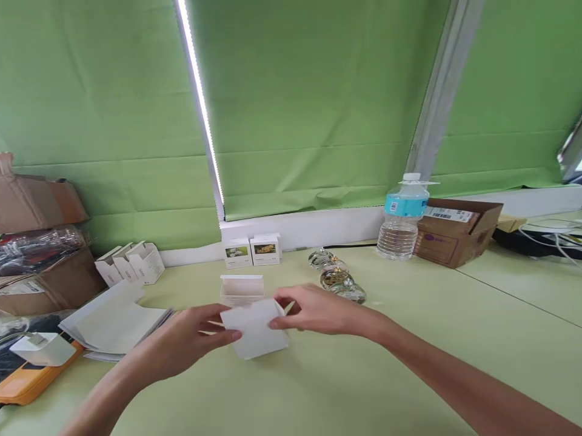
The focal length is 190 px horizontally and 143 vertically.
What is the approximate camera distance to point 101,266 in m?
0.40

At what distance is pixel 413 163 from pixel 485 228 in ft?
1.12

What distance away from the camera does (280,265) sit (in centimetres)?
58.7

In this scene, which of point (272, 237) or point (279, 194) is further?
point (279, 194)

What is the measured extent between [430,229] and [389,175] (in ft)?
1.02

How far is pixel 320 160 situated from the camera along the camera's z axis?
2.154 ft

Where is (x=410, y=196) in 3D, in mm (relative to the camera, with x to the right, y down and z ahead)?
(285, -70, 520)

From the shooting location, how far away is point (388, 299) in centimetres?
45.9

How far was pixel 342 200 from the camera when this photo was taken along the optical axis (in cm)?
76.7

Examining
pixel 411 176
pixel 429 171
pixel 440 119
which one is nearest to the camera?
pixel 411 176

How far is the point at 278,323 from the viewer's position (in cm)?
26.7

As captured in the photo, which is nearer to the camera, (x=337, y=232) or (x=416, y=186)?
(x=416, y=186)

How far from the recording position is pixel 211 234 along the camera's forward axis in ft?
1.77

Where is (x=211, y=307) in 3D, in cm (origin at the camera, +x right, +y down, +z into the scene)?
(-11.1, 16.5, 25.2)

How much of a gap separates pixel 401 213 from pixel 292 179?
339 mm

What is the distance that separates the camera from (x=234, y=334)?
24.9cm

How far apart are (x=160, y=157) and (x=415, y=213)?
0.67 metres

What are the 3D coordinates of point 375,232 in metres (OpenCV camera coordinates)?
(0.288, 0.066, 0.732)

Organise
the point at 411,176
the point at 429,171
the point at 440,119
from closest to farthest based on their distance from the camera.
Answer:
the point at 411,176 → the point at 440,119 → the point at 429,171

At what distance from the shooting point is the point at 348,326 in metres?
0.23

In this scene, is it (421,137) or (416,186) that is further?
(421,137)

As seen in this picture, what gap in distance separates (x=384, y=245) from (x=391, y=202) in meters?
0.18

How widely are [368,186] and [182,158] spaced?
658 mm
